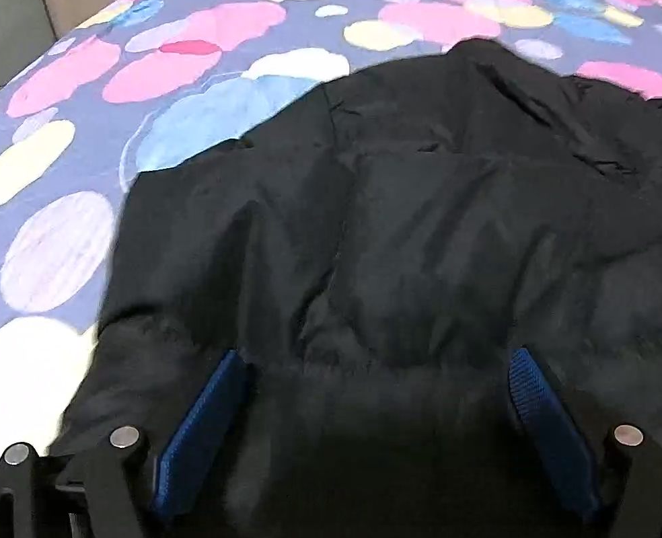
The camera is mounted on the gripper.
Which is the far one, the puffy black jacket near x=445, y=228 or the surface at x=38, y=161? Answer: the surface at x=38, y=161
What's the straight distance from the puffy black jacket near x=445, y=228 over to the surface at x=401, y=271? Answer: 0.7 in
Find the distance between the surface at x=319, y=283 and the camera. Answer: 4.9 in
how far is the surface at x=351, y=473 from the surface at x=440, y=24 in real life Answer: 14.8 in
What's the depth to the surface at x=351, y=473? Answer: 3.7 in
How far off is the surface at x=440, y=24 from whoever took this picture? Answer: 12.9 in
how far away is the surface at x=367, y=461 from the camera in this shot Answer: 3.8 in
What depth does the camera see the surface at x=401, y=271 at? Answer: 4.6 in
